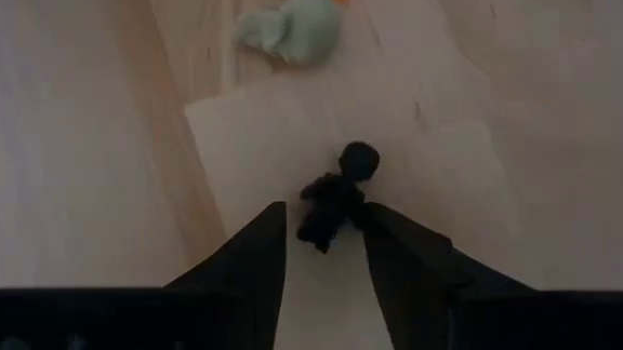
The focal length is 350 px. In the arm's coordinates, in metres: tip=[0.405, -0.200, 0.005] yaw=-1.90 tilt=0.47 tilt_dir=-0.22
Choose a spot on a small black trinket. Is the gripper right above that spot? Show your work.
Small black trinket: at (332, 201)
Going straight down, the gripper lands at: (334, 220)
Gap right in the picture ≈ -0.001 m
Gap up in the picture ≈ 0.006 m
Picture right, in the arm's axes = (cos(yaw), sin(yaw)) = (cos(-1.90), sin(-1.90)) = (-0.323, -0.946)
Picture up, in the arm's axes = (-sin(yaw), cos(yaw)) = (0.946, -0.323)
Move = gap right × picture right + gap up × picture up = -0.001 × (-0.323, -0.946) + 0.006 × (0.946, -0.323) = (0.006, -0.001) m
Target = tip + move = (0.405, -0.200) + (0.006, -0.001) = (0.411, -0.201) m
Distance to move = √(0.006² + (-0.001)²) = 0.006 m
Lined up (within 0.02 m)? 0.006 < 0.02, so yes
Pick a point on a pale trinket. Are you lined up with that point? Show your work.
Pale trinket: at (294, 26)
Going straight down, the gripper lands at: (334, 220)
Gap right in the picture ≈ -0.012 m
Gap up in the picture ≈ 0.058 m
Picture right, in the arm's axes = (cos(yaw), sin(yaw)) = (cos(-1.90), sin(-1.90)) = (-0.323, -0.946)
Picture up, in the arm's axes = (-sin(yaw), cos(yaw)) = (0.946, -0.323)
Move = gap right × picture right + gap up × picture up = -0.012 × (-0.323, -0.946) + 0.058 × (0.946, -0.323) = (0.059, -0.007) m
Target = tip + move = (0.405, -0.200) + (0.059, -0.007) = (0.464, -0.207) m
Distance to move = √(0.059² + (-0.007)²) = 0.059 m
Lined up (within 0.02 m)? 0.059 ≥ 0.02, so no
